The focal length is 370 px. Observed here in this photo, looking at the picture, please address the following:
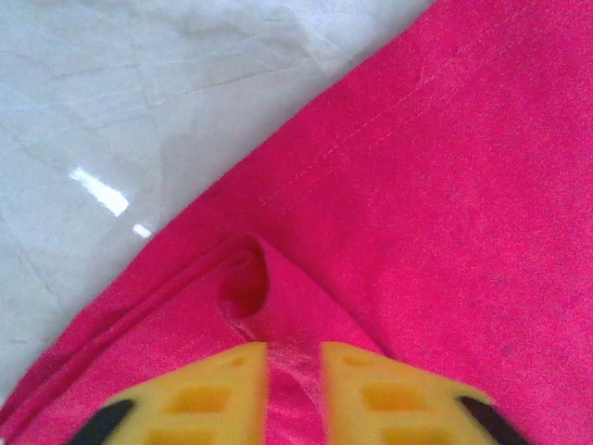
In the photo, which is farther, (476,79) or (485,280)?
(485,280)

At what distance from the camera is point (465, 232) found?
0.118 metres

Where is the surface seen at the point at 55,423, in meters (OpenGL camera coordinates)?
(-0.079, -0.067, -0.120)

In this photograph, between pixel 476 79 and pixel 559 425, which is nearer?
pixel 476 79

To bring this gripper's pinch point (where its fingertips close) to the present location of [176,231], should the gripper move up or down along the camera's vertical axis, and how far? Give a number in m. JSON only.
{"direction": "up", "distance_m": 0.033}

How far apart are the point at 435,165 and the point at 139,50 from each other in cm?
8.7

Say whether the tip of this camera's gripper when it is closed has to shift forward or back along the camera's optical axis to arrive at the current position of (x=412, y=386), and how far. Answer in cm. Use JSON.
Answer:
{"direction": "back", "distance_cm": 2.4}

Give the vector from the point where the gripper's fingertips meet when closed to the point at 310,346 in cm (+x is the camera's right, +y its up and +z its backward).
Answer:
(0.5, -0.3, -2.2)

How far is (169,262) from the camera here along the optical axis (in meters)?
0.110

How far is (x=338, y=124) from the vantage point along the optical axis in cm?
10.1

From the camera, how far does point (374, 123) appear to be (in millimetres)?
102

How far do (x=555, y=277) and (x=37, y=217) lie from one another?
0.572 feet

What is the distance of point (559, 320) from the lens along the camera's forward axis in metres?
0.141

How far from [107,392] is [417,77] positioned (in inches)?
5.37

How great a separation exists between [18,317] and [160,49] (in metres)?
0.096

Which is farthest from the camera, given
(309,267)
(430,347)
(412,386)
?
(430,347)

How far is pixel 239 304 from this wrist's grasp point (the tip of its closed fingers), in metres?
0.028

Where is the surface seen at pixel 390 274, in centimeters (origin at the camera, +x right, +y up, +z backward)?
(3.3, -1.7, -12.2)

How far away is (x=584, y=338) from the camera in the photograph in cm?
14.7

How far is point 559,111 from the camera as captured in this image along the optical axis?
0.108m

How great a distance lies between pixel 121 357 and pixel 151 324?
0.015m

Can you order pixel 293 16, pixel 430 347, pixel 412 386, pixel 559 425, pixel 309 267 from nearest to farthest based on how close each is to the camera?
pixel 412 386 → pixel 293 16 → pixel 309 267 → pixel 430 347 → pixel 559 425

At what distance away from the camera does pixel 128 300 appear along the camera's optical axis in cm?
11.3

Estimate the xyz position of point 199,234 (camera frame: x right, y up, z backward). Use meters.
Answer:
(-0.027, -0.003, -0.109)

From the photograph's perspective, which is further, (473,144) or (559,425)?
(559,425)

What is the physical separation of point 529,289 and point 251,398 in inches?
4.67

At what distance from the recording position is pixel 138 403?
62mm
